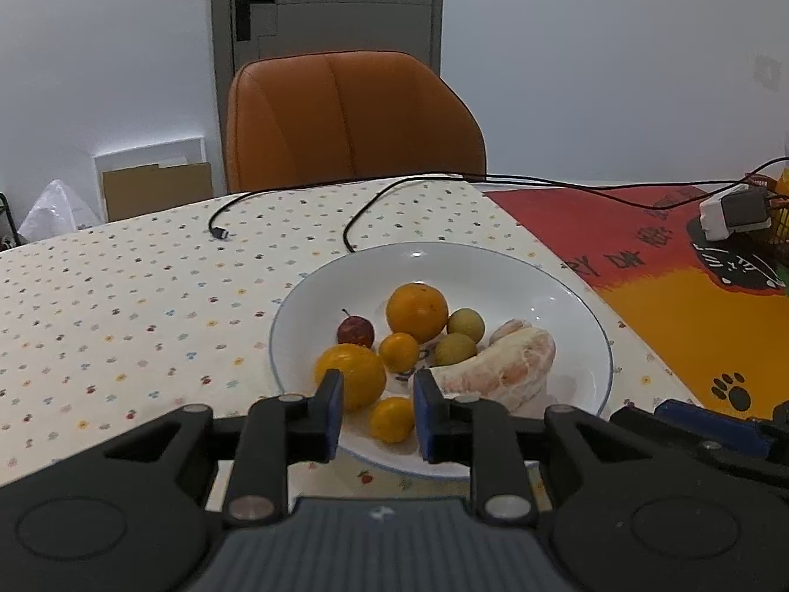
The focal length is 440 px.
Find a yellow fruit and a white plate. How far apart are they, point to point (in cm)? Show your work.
Yellow fruit: at (363, 372), depth ~ 23.3 cm
White plate: at (501, 288), depth ~ 32.0 cm
Gap in the image plane ~ 10.8 cm
Depth gap = 32.0 - 23.3 = 8.7 cm
Total distance = sqrt(gap in the image plane**2 + depth gap**2) = sqrt(10.8**2 + 8.7**2) = 13.9 cm
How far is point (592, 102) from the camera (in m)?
0.935
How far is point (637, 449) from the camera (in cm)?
7.2
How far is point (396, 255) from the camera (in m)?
0.334
